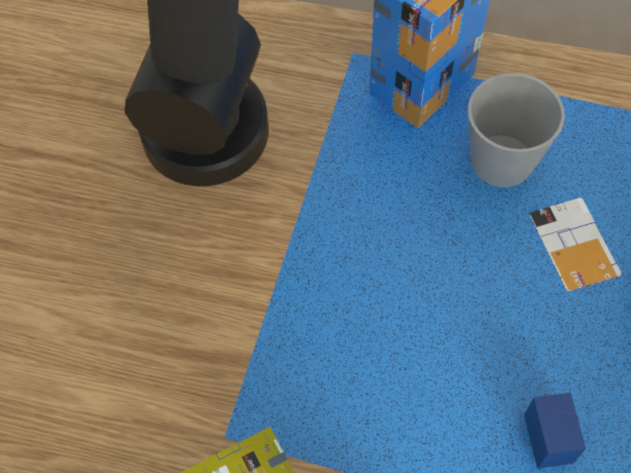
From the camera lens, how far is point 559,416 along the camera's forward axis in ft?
2.61

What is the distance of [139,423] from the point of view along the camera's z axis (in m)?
0.85

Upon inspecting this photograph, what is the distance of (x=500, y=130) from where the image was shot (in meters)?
0.97

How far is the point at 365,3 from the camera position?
129.4 cm

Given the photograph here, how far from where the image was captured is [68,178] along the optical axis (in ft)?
3.16

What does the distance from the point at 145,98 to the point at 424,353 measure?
33.5cm

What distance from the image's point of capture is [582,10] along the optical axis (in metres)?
1.22

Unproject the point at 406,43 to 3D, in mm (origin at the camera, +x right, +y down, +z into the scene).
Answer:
(82, -176, 889)

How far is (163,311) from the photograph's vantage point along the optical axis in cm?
89.6

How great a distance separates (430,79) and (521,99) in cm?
8.8

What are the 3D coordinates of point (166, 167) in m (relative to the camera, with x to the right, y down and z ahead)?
(-0.144, -0.067, 0.936)

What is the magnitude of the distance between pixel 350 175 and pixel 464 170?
11.2cm

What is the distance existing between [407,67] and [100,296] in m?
0.36

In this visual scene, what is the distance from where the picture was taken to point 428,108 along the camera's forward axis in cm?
96.9

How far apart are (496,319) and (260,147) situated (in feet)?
0.92

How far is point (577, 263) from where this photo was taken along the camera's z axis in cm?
90.9

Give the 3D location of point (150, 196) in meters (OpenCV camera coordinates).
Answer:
(-0.162, -0.039, 0.952)
